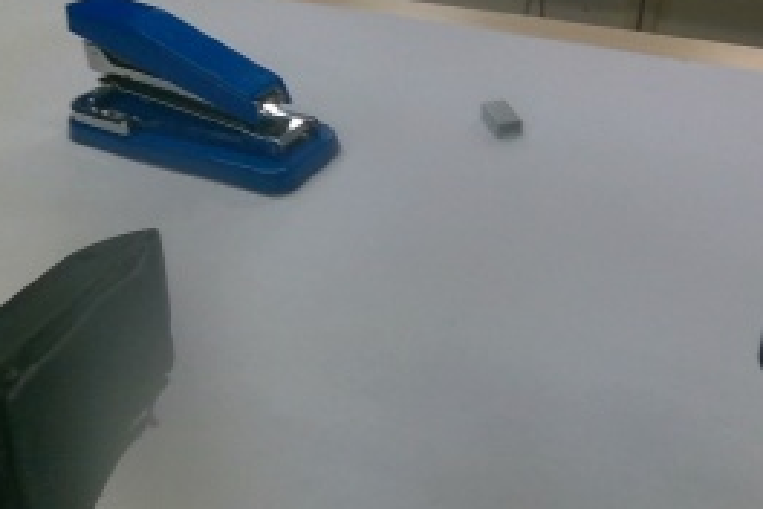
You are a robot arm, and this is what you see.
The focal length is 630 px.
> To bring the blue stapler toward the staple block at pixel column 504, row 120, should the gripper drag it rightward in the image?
Yes
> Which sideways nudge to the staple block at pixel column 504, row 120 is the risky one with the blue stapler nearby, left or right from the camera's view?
Left
